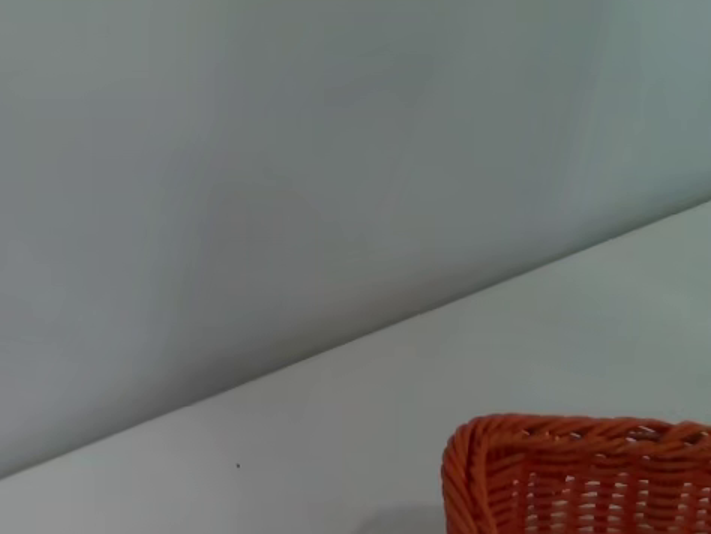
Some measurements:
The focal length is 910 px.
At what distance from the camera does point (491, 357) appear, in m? 0.543 meters
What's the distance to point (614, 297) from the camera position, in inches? 23.7 inches
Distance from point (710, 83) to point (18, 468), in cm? 49.7 centimeters
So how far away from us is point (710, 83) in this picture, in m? 0.630 meters
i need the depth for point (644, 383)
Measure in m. 0.535 meters
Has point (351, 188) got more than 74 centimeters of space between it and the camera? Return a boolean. false
